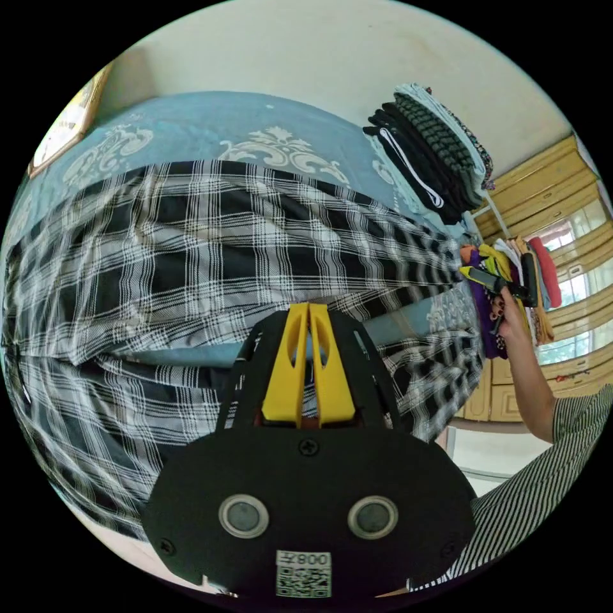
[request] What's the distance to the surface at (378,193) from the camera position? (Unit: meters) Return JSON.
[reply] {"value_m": 0.446}
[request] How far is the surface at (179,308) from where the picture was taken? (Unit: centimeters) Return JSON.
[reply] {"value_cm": 19.2}
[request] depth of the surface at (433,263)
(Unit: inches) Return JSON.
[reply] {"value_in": 18.7}
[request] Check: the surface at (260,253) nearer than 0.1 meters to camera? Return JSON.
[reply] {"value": false}
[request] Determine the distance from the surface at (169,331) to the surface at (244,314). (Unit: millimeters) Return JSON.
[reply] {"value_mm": 100}
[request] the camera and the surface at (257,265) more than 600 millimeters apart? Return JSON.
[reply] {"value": false}
